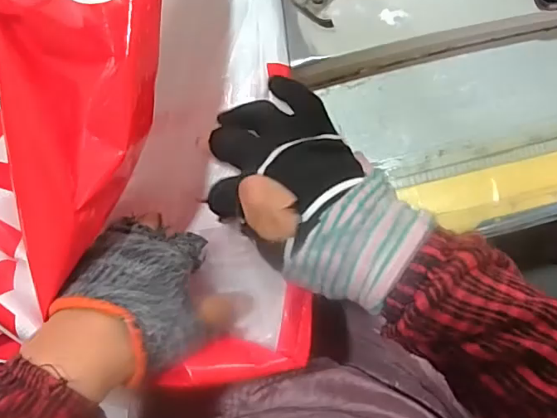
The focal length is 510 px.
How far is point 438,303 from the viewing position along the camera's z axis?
251 millimetres

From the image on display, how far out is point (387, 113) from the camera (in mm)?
409

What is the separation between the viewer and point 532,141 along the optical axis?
1.259 ft

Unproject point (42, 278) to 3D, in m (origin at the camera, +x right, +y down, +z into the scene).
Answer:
(-0.136, 0.039, 0.270)

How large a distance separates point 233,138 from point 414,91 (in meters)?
0.172

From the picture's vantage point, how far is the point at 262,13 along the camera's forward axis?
1.217ft

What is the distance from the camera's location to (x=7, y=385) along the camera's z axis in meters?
0.226

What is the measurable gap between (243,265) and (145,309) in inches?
4.27

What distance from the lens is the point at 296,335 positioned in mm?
326

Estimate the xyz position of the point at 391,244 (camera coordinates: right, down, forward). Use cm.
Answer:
(6.1, 1.9, 27.0)

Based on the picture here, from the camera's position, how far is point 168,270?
0.300 metres

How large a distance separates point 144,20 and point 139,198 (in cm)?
16.1

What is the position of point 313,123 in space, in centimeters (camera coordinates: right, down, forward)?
(2.2, -5.5, 32.4)

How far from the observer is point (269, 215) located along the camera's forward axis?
287mm

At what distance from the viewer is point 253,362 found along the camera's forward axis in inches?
11.87
